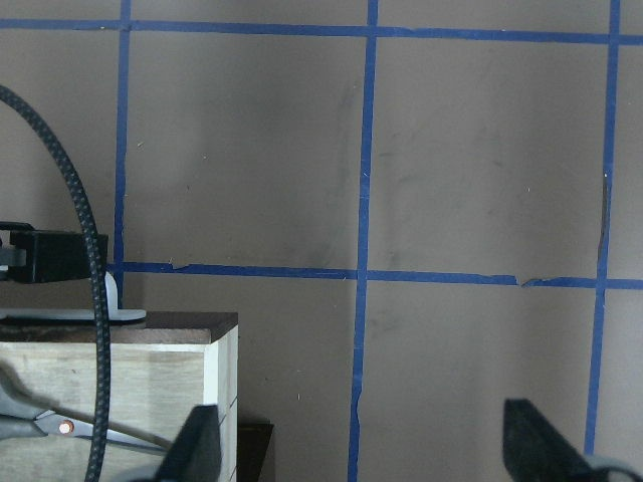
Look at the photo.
**Using depth, how far is the spot at pixel (35, 159) from the spot at pixel (361, 34), in cm? Reply in plain English.**
distance from the spot at pixel (35, 159) to the spot at pixel (361, 34) is roughly 34.5 centimetres

**Where along the depth axis is the spot at pixel (1, 394), counting from the camera, in cm? Reply in plain English.**
Looking through the camera, the spot at pixel (1, 394) is about 32.6 centimetres away.

**Work out how far the spot at pixel (1, 394) is from the spot at pixel (478, 233). (in cm) Reply in plain English.**
From the spot at pixel (1, 394) to the spot at pixel (478, 233) it is 42.1 centimetres.

**How far away from the viewer does the spot at pixel (35, 159) sit, in cm? Reply in plain English.**
The distance from the camera to the spot at pixel (35, 159) is 46.4 centimetres.

